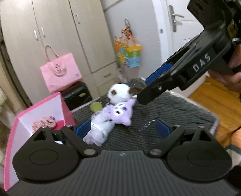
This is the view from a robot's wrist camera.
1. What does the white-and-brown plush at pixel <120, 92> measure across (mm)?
58 mm
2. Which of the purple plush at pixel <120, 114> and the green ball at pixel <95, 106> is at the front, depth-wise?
the purple plush
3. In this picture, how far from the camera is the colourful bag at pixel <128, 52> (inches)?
33.8 in
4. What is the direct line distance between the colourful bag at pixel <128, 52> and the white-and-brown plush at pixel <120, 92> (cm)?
61.3 cm
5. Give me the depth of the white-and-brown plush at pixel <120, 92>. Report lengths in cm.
34.0 cm
